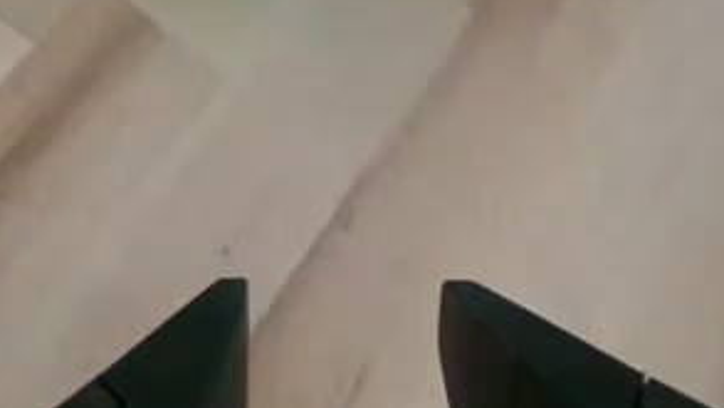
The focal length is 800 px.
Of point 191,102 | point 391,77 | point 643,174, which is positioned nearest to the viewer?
point 191,102

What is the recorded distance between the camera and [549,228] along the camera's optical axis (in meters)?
0.24

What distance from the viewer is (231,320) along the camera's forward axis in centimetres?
9.2

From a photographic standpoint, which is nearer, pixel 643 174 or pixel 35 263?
pixel 35 263

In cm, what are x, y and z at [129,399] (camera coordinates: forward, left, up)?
(7.0, 2.1, -1.8)

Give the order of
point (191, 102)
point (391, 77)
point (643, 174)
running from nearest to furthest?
point (191, 102)
point (391, 77)
point (643, 174)

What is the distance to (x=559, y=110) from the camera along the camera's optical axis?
251 mm

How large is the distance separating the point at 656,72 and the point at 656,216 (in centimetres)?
4.7

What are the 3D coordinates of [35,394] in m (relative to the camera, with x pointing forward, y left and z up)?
(0.190, 0.080, -0.047)

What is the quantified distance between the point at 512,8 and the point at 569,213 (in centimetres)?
6.5

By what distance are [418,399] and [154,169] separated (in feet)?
0.31

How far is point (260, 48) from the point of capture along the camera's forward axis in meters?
0.22

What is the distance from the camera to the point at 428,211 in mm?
232

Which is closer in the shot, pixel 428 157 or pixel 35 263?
pixel 35 263

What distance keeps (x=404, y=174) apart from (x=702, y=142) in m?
0.10

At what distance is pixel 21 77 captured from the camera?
202mm

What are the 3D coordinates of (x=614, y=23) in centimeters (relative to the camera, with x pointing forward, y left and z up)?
(26.3, -7.9, 5.8)

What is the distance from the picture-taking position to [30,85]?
202mm

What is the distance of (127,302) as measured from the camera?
201 mm

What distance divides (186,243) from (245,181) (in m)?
0.02

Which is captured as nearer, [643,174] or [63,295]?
[63,295]

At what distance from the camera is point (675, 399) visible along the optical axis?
7.4 centimetres

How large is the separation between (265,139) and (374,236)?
40 millimetres
